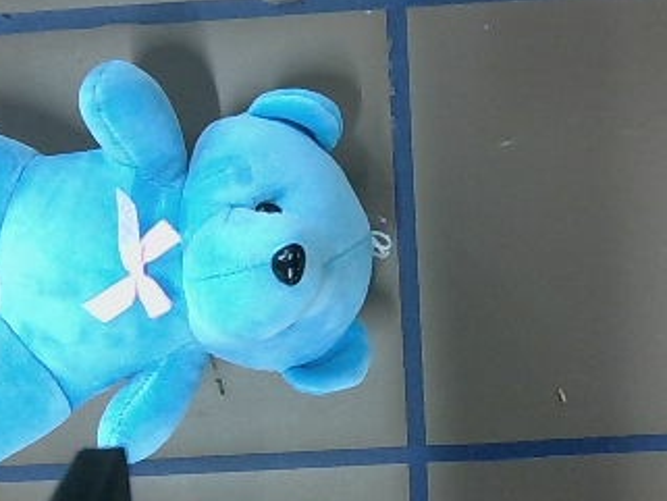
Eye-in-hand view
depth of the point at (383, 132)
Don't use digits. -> Forty-seven centimetres
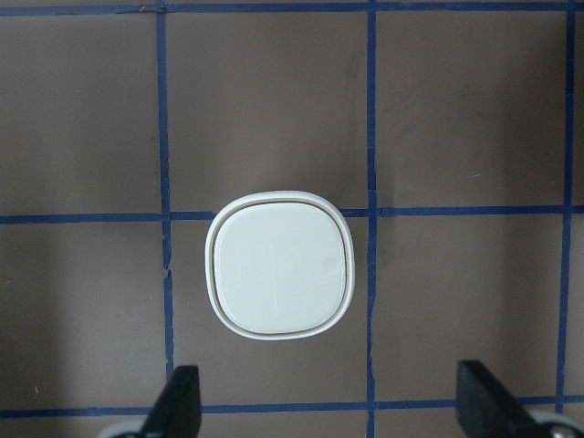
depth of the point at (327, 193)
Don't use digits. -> Fifty centimetres
